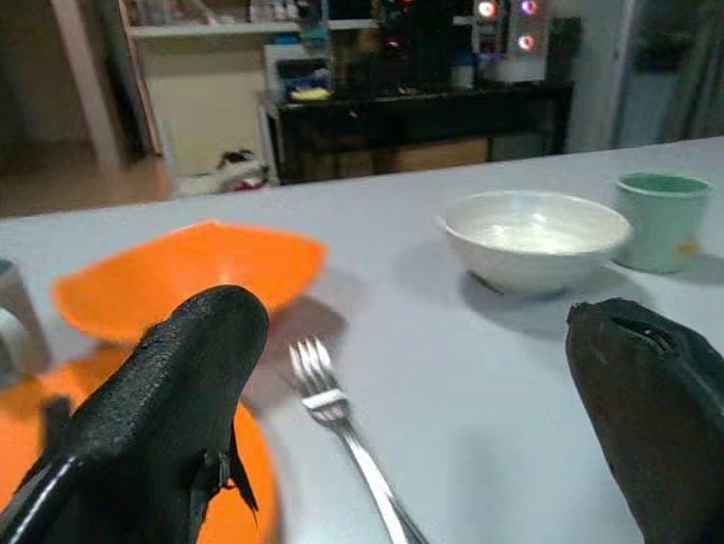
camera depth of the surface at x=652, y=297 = 16.5 in
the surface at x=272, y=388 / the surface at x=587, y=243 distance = 12.0 in
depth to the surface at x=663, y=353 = 2.8 in
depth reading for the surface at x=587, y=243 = 17.4 in
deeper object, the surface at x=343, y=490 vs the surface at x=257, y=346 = the surface at x=343, y=490
